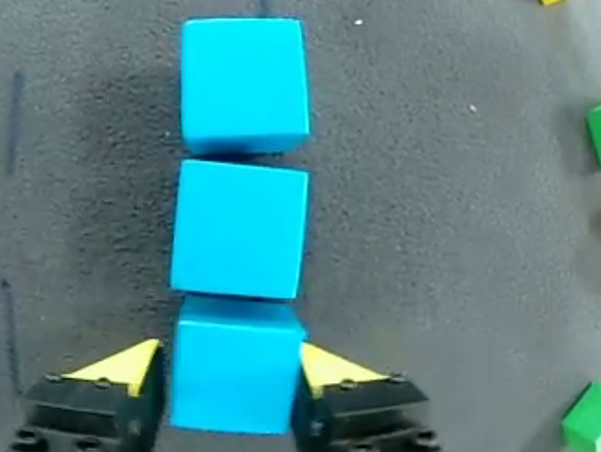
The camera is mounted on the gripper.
1. Say how far pixel <159, 86> is from the blue cubes located at <245, 84>. No need to be exact. Don't use digits.
four centimetres
2. Can you measure pixel <60, 301> to pixel <0, 423>? No need to be exact. Don't use digits.
six centimetres
3. quick q: pixel <100, 12> under 20 centimetres from the cam? Write 1 for yes and 0 for no.
1
4. Report the depth value at the blue cubes located at <245, 84>. No need to be exact. Don't use digits.
eight centimetres
5. Camera-to-pixel <433, 406> range? No need to be exact. Don't use digits.
thirteen centimetres
